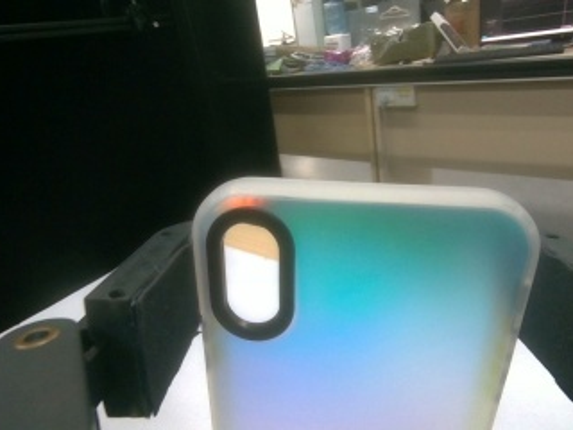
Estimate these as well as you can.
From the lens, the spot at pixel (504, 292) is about 0.074 m away.
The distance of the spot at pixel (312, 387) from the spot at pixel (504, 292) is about 0.046 m.
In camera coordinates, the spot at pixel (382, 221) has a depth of 0.073 m.
